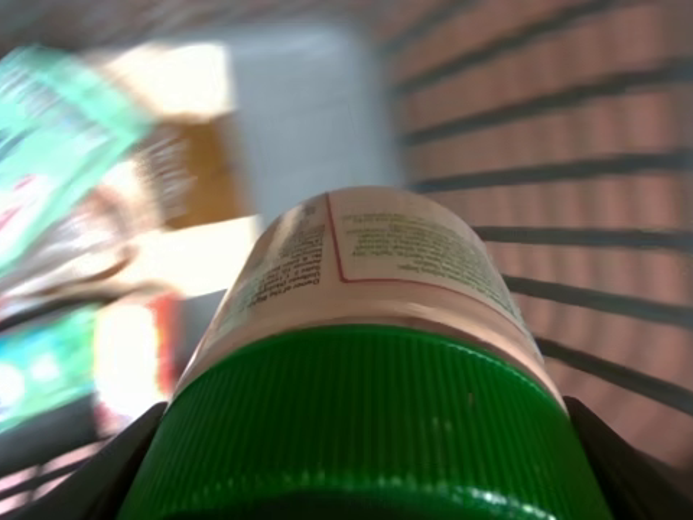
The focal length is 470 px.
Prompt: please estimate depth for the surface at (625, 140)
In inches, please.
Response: Close to 8.2 in.

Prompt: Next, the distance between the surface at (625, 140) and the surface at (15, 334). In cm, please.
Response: Roughly 33.2 cm.

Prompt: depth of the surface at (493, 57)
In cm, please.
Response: The depth is 26.4 cm.

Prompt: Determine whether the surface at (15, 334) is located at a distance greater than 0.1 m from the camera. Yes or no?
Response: yes

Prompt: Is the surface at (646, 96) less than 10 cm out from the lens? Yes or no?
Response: no

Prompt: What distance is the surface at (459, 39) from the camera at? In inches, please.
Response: The depth is 11.1 in.

